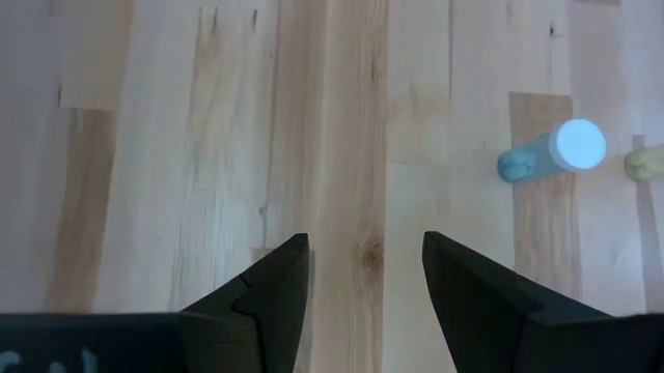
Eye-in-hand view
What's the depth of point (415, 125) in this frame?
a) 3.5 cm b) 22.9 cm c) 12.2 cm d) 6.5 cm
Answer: b) 22.9 cm
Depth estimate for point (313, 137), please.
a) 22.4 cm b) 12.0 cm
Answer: a) 22.4 cm
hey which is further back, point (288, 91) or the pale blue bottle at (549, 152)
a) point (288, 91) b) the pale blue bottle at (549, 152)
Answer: a) point (288, 91)
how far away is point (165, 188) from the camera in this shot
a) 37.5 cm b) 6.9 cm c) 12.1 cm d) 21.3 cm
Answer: d) 21.3 cm
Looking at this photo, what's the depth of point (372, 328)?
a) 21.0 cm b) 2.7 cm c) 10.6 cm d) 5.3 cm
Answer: a) 21.0 cm
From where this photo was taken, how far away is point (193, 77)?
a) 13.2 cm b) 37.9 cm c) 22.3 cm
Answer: c) 22.3 cm
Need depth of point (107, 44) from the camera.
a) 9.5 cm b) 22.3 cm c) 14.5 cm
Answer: b) 22.3 cm
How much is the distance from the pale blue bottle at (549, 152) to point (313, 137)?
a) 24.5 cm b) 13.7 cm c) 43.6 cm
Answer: b) 13.7 cm
